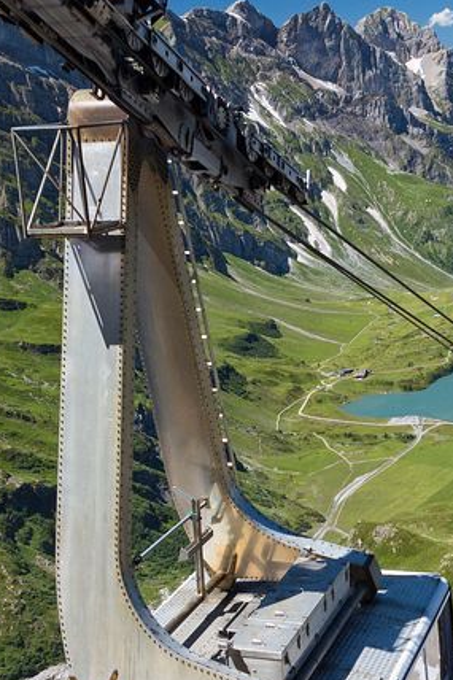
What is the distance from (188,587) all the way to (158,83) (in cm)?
768

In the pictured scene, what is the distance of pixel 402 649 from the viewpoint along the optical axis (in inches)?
530

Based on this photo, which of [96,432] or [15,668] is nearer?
[96,432]

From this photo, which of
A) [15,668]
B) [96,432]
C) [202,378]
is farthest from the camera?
[15,668]

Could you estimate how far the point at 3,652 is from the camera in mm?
79478

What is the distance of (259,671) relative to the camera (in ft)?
39.4

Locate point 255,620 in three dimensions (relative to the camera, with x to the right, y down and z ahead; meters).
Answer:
(0.39, 3.92, 13.73)

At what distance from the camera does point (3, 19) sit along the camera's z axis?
408 inches

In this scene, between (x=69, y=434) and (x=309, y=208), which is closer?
(x=69, y=434)

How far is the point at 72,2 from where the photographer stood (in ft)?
34.1

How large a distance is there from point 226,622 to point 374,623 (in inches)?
85.1

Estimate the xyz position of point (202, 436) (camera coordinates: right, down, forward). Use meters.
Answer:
(-0.34, 1.43, 14.82)

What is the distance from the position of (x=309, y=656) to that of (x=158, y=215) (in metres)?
6.10

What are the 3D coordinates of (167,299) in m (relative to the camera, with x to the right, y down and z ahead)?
(-0.77, -0.52, 13.89)

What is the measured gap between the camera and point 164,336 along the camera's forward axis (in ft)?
46.3

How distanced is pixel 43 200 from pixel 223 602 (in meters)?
6.62

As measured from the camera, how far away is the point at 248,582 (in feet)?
51.4

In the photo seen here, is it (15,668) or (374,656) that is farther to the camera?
(15,668)

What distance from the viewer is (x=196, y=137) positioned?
13353 mm

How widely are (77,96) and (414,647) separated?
8451 millimetres

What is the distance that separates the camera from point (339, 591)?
1435cm

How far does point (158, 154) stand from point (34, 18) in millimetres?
2775

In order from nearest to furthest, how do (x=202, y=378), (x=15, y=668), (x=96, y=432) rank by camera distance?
(x=96, y=432)
(x=202, y=378)
(x=15, y=668)
